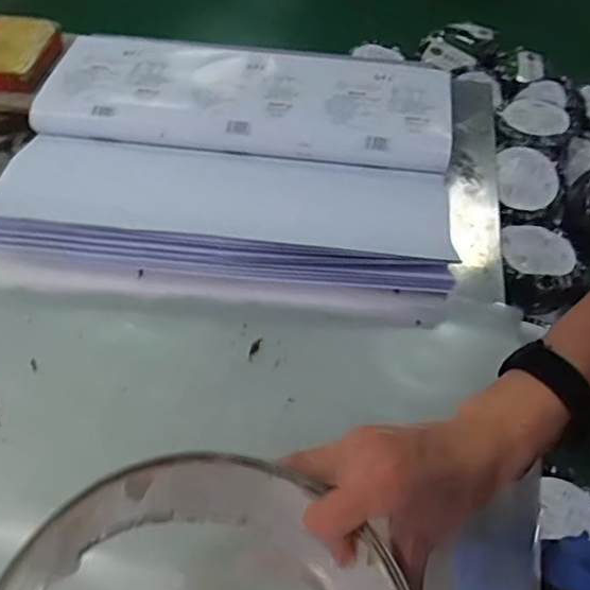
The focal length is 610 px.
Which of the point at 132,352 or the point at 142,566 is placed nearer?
the point at 142,566

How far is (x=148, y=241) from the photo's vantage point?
1.893 ft

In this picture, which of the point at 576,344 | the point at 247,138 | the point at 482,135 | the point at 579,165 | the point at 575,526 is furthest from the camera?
the point at 579,165

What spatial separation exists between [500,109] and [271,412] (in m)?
1.347

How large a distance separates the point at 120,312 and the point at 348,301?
0.718ft

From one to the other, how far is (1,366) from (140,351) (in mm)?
121

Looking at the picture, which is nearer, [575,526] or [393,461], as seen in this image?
[393,461]

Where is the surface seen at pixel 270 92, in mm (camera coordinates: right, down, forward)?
(-30, -242, 718)

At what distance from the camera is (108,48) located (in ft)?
2.484

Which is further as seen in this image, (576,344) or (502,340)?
(502,340)

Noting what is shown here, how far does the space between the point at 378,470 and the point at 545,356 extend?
0.142 m

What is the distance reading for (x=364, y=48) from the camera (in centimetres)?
187.6

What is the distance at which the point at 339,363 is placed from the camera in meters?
0.547

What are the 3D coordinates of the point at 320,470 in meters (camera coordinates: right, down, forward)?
(0.015, 0.099, 0.349)

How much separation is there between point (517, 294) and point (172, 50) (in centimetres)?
82.3

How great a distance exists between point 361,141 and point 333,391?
0.994 feet

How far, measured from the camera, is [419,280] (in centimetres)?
58.5

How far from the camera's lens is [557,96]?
1664mm

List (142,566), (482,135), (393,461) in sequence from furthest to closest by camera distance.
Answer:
(482,135) > (142,566) > (393,461)

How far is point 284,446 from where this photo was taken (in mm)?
512

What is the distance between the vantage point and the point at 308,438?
51.3cm

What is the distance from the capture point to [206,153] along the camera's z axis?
70.4 cm

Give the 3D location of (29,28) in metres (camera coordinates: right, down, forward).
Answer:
(-0.339, -0.340, 0.758)
